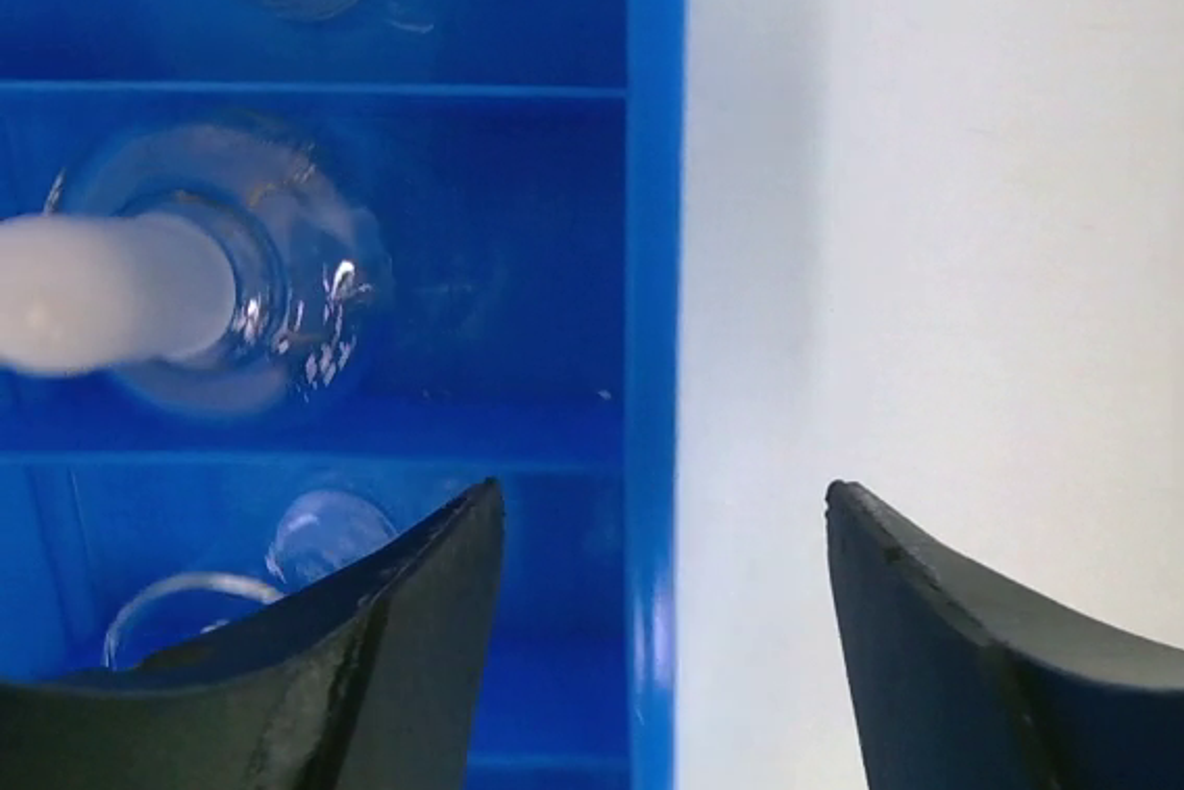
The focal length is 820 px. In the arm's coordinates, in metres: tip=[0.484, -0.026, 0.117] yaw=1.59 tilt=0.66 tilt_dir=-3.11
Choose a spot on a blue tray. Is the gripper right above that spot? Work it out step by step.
Blue tray: pixel (522, 384)
Going straight down, the gripper lands at: (665, 481)
Gap right in the picture ≈ -0.044 m
Gap up in the picture ≈ 0.005 m
Picture right, in the arm's axes = (cos(yaw), sin(yaw)) = (cos(1.59), sin(1.59)) = (-0.019, 1.000)
Picture up, in the arm's axes = (-sin(yaw), cos(yaw)) = (-1.000, -0.019)
Move = gap right * picture right + gap up * picture up = -0.044 * (-0.019, 1.000) + 0.005 * (-1.000, -0.019) = (-0.004, -0.044) m
Target = tip + move = (0.484, -0.026) + (-0.004, -0.044) = (0.480, -0.070) m
Distance to move = sqrt((-0.004)^2 + (-0.044)^2) = 0.044 m
Lined up (within 0.02 m)? 0.044 >= 0.02, so no
